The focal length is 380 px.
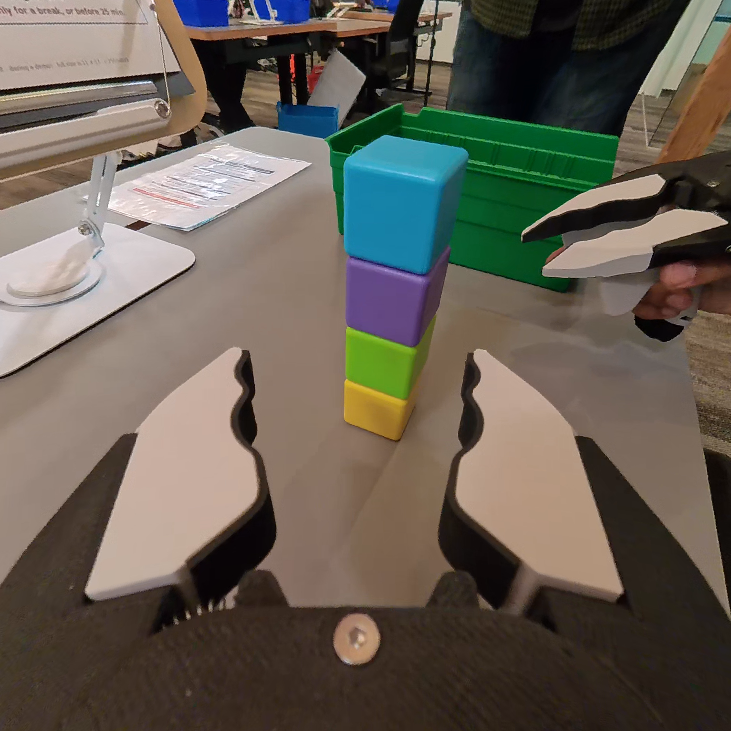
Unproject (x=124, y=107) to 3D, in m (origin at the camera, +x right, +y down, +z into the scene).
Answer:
(-0.173, -0.183, 0.280)

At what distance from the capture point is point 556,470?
0.258ft

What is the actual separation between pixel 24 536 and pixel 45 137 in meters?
0.24

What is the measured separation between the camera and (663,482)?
0.806 feet

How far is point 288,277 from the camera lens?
40.0 cm

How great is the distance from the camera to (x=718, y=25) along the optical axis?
12.690ft

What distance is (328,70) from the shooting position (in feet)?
9.41

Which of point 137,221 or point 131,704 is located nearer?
point 131,704

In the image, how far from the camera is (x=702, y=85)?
2.10m

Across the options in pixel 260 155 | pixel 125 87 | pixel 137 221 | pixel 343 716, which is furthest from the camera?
pixel 260 155

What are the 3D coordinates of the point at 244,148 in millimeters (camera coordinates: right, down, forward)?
(-215, -381, 692)

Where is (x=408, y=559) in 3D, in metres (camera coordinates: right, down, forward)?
(0.023, 0.105, 0.204)

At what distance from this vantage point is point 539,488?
0.245 ft

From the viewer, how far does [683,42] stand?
13.504 feet

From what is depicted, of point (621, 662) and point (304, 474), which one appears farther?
point (304, 474)

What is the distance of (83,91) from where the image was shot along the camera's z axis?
0.26 m

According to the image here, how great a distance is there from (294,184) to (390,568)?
0.55 m

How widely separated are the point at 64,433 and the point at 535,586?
296mm

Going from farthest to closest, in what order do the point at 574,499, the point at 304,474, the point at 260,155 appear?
the point at 260,155 > the point at 304,474 > the point at 574,499

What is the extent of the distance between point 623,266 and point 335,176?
1.005 ft

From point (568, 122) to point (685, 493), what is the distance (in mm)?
867

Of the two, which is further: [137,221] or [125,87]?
[137,221]

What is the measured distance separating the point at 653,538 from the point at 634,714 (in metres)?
0.03
